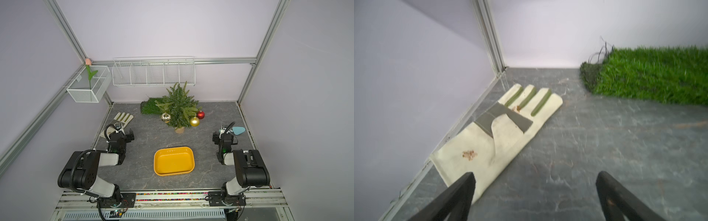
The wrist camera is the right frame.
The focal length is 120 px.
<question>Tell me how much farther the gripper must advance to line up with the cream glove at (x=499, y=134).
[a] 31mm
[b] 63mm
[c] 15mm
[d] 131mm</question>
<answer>[d]</answer>
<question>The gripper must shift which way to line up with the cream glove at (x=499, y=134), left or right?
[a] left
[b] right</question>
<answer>[a]</answer>
